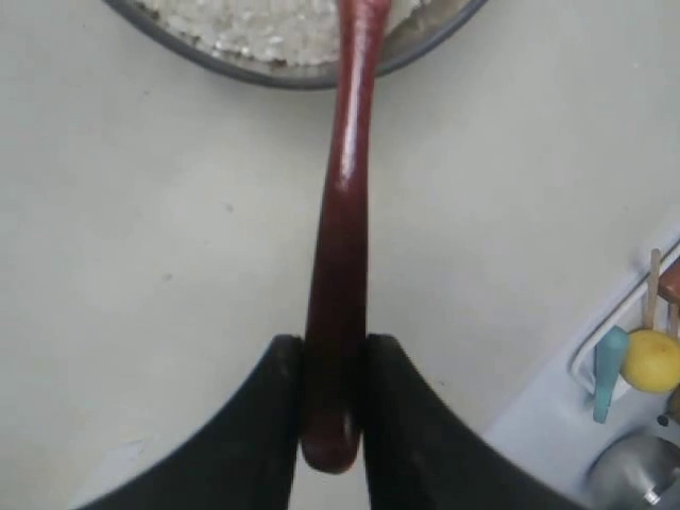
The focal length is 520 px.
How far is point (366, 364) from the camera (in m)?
0.106
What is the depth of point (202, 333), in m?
0.240
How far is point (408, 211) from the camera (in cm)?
27.5
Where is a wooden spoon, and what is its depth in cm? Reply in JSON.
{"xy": [336, 316], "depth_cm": 10.7}
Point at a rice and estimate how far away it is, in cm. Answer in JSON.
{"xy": [268, 31], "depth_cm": 12.4}
